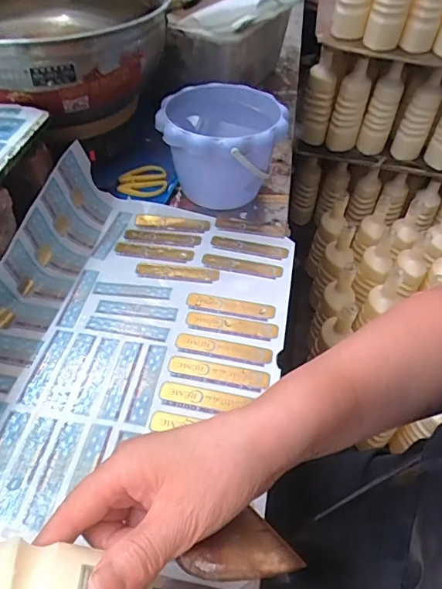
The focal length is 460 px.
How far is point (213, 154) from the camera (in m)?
0.516
